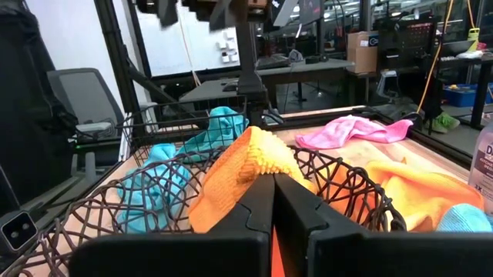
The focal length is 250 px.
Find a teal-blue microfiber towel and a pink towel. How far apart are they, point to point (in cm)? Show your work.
Teal-blue microfiber towel: pixel (228, 125), depth ≈ 63.6 cm
Pink towel: pixel (350, 126), depth ≈ 66.7 cm
Gap across the image ≈ 32.2 cm
Depth gap = 66.7 - 63.6 = 3.1 cm
Straight-line distance = √(gap across the image² + depth gap²) = √(32.2² + 3.1²) = 32.3 cm
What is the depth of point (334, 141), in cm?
62.9
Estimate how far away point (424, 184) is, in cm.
33.7
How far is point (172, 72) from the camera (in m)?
3.548
